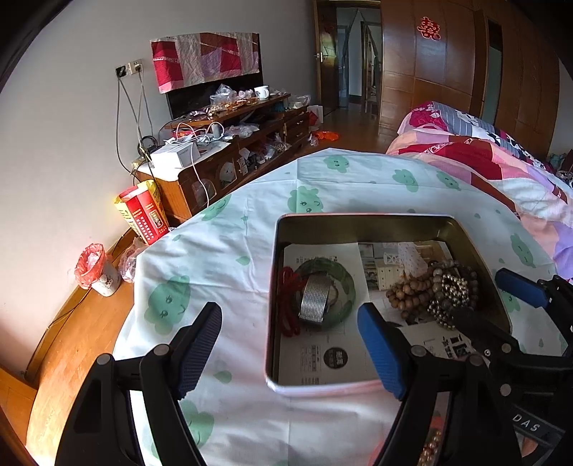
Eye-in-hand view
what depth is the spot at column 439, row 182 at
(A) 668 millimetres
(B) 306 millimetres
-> (B) 306 millimetres
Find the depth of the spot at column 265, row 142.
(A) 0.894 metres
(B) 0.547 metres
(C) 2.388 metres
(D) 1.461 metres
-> (D) 1.461 metres
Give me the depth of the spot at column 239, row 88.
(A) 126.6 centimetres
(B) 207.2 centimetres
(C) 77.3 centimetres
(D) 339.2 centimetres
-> (A) 126.6 centimetres
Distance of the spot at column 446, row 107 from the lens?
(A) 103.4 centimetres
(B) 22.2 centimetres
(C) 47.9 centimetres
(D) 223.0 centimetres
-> (A) 103.4 centimetres
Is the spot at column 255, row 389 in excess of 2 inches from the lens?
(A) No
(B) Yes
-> (B) Yes
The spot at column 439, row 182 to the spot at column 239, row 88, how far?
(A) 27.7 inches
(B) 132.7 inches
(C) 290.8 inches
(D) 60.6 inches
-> (D) 60.6 inches
